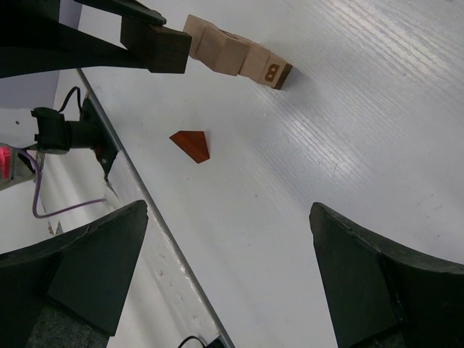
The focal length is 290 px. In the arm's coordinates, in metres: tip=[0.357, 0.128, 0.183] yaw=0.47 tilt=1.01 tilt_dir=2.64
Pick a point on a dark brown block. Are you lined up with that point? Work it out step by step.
Dark brown block: pixel (162, 47)
Going straight down, the gripper lands at: (353, 178)
Gap right in the picture ~ -0.079 m
Gap up in the picture ~ 0.102 m
Picture right, in the arm's axes = (cos(yaw), sin(yaw)) = (cos(0.47), sin(0.47)) = (0.892, 0.453)
Picture up, in the arm's axes = (-sin(yaw), cos(yaw)) = (-0.453, 0.892)
Move = gap right * picture right + gap up * picture up = -0.079 * (0.892, 0.453) + 0.102 * (-0.453, 0.892) = (-0.117, 0.055) m
Target = tip + move = (0.357, 0.128) + (-0.117, 0.055) = (0.240, 0.183) m
Length of the move = sqrt((-0.117)**2 + 0.055**2) = 0.129 m
Lined up (within 0.02 m)? 0.129 >= 0.02, so no
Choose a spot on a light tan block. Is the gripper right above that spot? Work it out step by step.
Light tan block: pixel (221, 51)
Going straight down, the gripper lands at: (353, 178)
Gap right in the picture ~ -0.073 m
Gap up in the picture ~ 0.110 m
Picture right, in the arm's axes = (cos(yaw), sin(yaw)) = (cos(0.47), sin(0.47)) = (0.892, 0.453)
Picture up, in the arm's axes = (-sin(yaw), cos(yaw)) = (-0.453, 0.892)
Move = gap right * picture right + gap up * picture up = -0.073 * (0.892, 0.453) + 0.110 * (-0.453, 0.892) = (-0.115, 0.065) m
Target = tip + move = (0.357, 0.128) + (-0.115, 0.065) = (0.242, 0.193) m
Length of the move = sqrt((-0.115)**2 + 0.065**2) = 0.132 m
Lined up (within 0.02 m)? 0.132 >= 0.02, so no
